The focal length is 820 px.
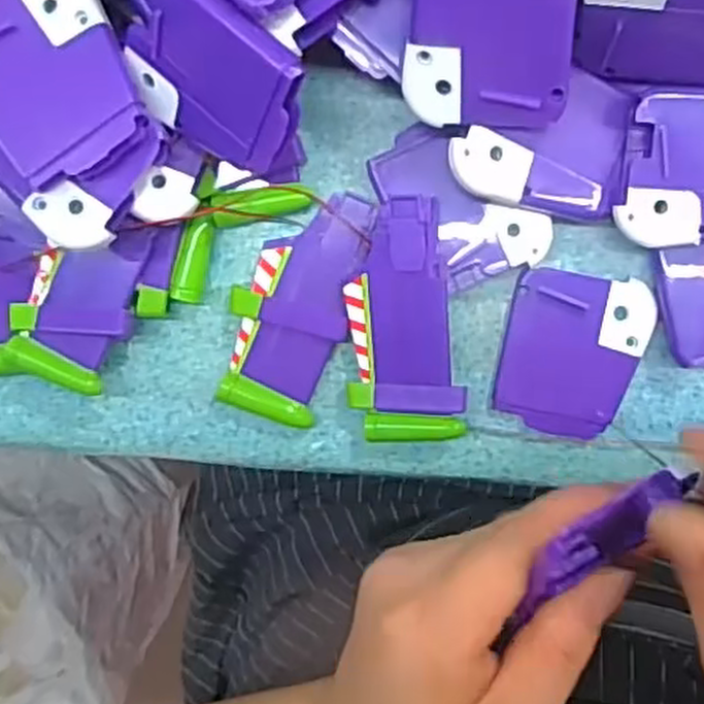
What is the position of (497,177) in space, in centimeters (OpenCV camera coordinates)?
(5.0, -5.9, 27.5)

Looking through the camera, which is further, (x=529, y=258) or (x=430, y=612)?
(x=529, y=258)

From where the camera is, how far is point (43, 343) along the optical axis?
0.32 meters

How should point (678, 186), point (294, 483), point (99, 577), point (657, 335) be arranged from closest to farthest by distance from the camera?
point (678, 186), point (657, 335), point (294, 483), point (99, 577)

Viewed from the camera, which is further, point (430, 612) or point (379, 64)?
point (379, 64)

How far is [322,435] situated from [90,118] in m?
0.14

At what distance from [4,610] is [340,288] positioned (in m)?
0.61

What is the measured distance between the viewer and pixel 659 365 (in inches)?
11.98

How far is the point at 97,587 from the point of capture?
0.73 m

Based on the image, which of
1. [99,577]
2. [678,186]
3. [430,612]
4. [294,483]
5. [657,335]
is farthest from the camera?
[99,577]

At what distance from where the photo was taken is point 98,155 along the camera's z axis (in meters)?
0.27

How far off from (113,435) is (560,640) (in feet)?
0.63

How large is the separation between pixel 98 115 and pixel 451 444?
173 mm

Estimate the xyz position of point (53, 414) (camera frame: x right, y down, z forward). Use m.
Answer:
(-0.120, 0.025, 0.339)

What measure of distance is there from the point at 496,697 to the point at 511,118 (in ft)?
0.59

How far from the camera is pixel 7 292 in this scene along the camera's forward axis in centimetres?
31.7

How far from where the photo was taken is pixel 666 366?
30.4 cm

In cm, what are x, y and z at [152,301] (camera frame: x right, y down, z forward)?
(-7.5, -1.9, 31.6)

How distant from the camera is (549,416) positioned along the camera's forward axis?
1.020ft

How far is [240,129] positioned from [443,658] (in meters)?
0.17

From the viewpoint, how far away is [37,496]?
73.1 cm

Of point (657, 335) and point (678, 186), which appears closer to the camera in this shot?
point (678, 186)

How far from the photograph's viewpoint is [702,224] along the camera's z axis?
0.27 meters
